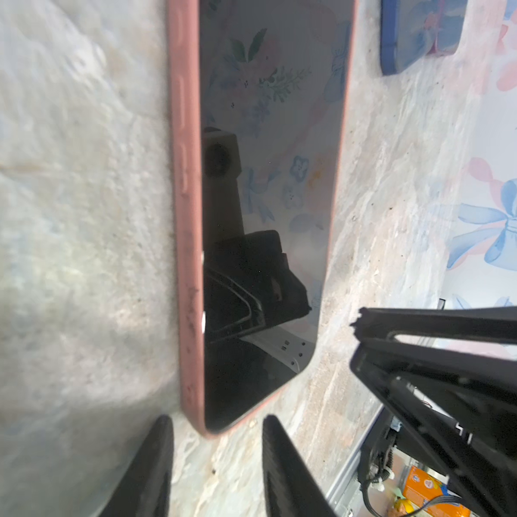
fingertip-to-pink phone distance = 11 cm
